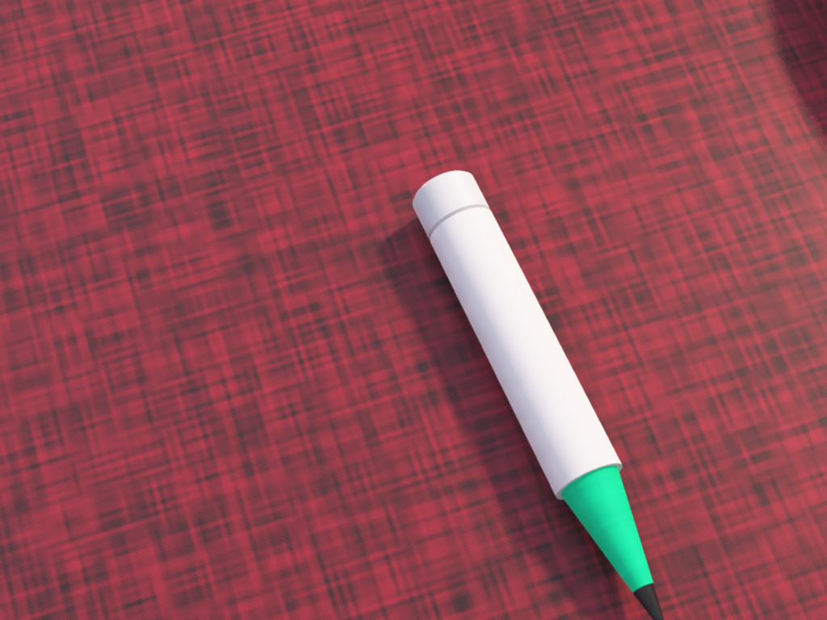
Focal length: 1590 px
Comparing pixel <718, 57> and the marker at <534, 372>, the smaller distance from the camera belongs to the marker at <534, 372>.
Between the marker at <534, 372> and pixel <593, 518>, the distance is 3.6 cm.
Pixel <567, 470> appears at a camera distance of 35.4 cm.
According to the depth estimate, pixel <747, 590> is 35.7 cm from the camera.
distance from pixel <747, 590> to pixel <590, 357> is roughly 6.6 cm
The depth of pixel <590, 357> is 38.1 cm.
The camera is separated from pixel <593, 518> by 35.2 cm.
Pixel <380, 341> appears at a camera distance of 38.3 cm.
